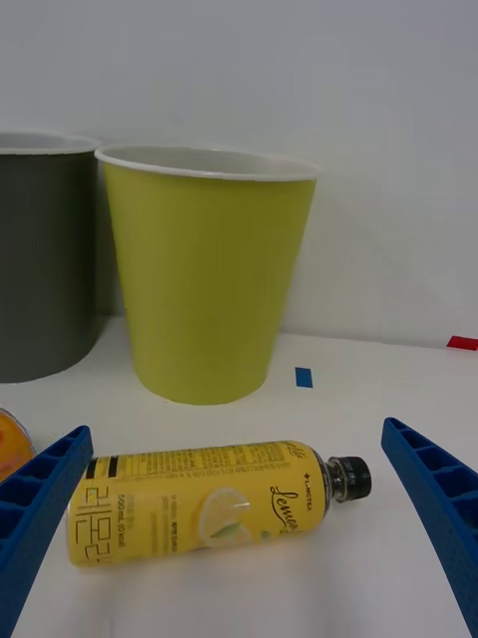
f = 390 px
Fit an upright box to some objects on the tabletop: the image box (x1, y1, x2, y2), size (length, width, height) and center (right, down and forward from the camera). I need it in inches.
yellow plastic bottle: [67, 441, 371, 566]; [8.0, 1.9, 2.6]; [-0.1, 5.0, 10.5] in

